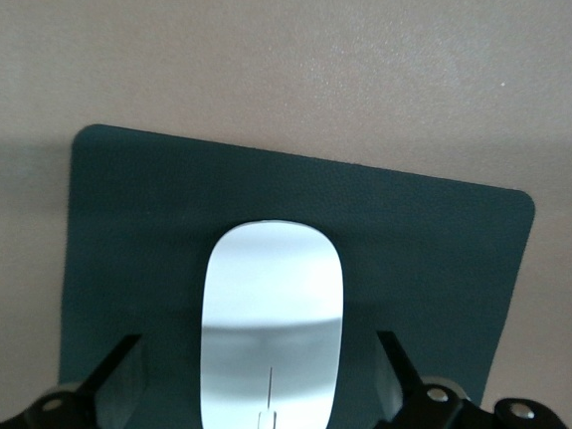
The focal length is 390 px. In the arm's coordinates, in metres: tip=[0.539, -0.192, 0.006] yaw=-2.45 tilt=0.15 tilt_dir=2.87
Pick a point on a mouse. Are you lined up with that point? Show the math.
Mouse: at (273, 323)
Spot straight below the gripper: (262, 335)
Error right in the image ≈ 0.005 m
Error up in the image ≈ 0.005 m
Image right, in the arm's axes = (cos(yaw), sin(yaw)) = (cos(-2.45), sin(-2.45)) = (-0.770, -0.638)
Image up, in the arm's axes = (-sin(yaw), cos(yaw)) = (0.638, -0.770)
Move = error right * image right + error up * image up = 0.005 * (-0.770, -0.638) + 0.005 * (0.638, -0.770) = (-0.001, -0.007) m
New position = tip + move = (0.539, -0.192) + (-0.001, -0.007) = (0.538, -0.199) m
Distance to move = sqrt((-0.001)^2 + (-0.007)^2) = 0.007 m
Lined up (within 0.02 m)? 0.007 < 0.02, so yes
